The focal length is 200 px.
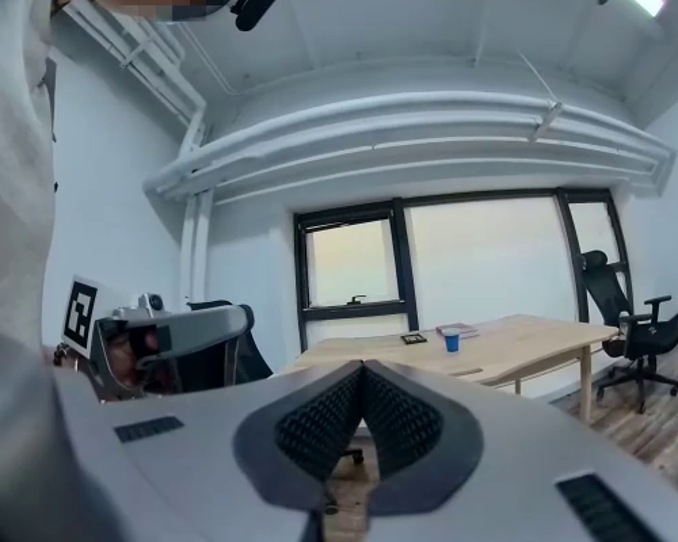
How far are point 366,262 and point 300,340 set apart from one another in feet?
2.839

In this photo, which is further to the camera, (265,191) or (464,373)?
(265,191)

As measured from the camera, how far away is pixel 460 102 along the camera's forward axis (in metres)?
0.789

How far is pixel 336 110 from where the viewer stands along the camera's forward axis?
0.935 m

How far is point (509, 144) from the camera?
108.4 centimetres

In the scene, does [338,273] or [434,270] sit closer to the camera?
[434,270]

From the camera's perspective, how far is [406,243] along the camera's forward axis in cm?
155.5

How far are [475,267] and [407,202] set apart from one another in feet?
2.634

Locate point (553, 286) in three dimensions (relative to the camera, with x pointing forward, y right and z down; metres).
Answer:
(1.235, 1.884, 0.173)

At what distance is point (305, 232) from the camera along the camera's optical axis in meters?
1.824

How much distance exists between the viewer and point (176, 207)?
66.61 inches

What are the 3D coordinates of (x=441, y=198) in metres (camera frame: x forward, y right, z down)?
(1.544, 0.870, -0.622)

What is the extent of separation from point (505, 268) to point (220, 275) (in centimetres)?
243.0

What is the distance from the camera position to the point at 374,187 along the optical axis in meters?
1.412

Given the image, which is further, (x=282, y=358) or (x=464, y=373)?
(x=282, y=358)

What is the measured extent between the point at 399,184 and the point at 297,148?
29.86 inches

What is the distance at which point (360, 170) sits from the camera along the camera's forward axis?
1.442 m

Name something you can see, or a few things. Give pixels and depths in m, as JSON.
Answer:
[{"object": "light wooden desk", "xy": [514, 334], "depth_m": 0.736}, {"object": "small blue paper cup", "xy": [452, 342], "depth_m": 0.744}]
